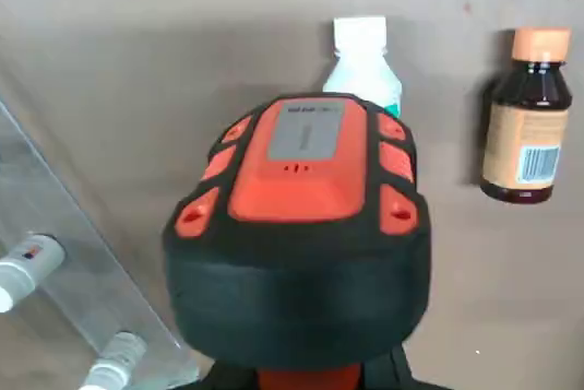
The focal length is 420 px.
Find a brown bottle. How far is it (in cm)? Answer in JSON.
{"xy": [527, 118], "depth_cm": 23.5}
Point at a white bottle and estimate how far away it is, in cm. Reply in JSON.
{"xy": [362, 62], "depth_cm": 22.7}
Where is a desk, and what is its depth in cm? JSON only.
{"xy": [155, 45], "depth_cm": 25.6}
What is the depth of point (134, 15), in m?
0.25
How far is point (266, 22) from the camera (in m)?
0.25
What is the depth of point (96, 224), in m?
0.32
